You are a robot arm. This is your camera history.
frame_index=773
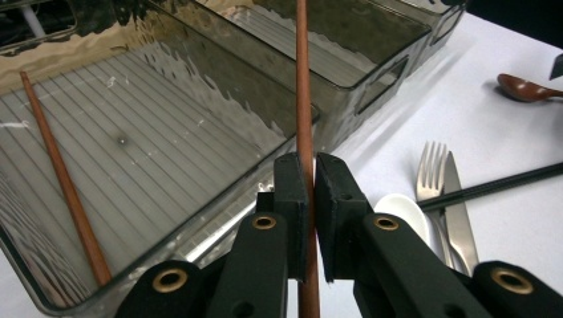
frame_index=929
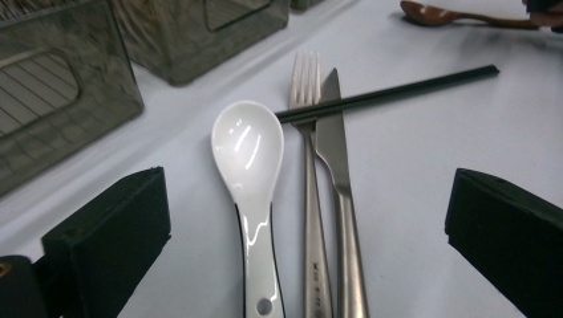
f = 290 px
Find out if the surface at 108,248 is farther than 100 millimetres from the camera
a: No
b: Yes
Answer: a
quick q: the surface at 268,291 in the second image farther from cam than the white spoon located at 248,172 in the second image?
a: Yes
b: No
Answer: b
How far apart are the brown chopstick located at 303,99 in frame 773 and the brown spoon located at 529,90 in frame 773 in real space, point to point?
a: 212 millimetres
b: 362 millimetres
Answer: b
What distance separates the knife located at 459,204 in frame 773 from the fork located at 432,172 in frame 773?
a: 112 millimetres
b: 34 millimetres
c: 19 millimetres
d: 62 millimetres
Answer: b
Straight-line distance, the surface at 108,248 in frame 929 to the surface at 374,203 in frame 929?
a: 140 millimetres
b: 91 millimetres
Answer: a
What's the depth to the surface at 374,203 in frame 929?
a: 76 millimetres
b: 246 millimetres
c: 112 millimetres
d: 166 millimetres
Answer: d
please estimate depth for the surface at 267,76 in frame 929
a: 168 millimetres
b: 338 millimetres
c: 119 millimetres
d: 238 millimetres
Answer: d
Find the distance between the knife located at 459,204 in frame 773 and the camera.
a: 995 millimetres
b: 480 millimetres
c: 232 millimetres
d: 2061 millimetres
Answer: c
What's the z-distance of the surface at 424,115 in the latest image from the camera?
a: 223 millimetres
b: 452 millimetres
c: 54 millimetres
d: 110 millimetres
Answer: a
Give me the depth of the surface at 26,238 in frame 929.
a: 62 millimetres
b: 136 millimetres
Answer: b
